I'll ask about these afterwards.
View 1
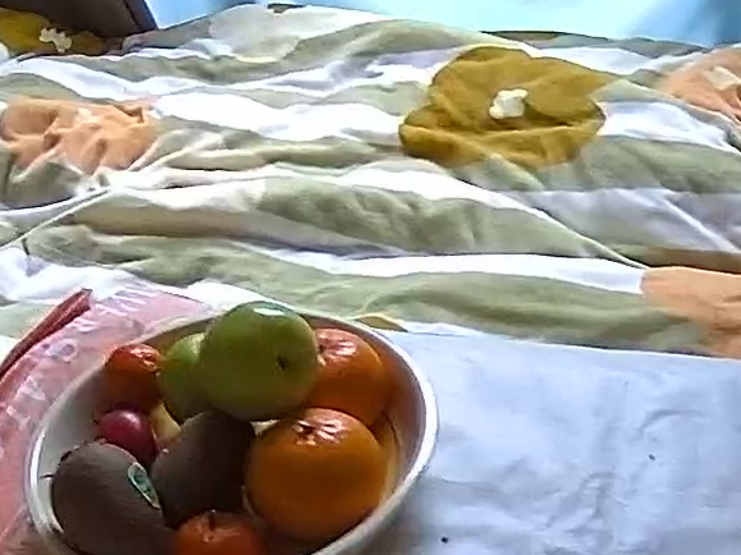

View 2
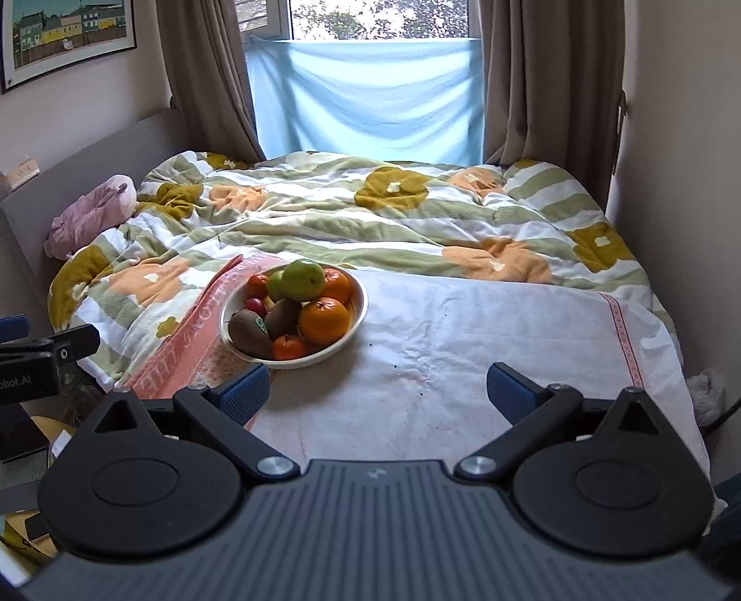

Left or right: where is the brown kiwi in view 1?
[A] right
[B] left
B
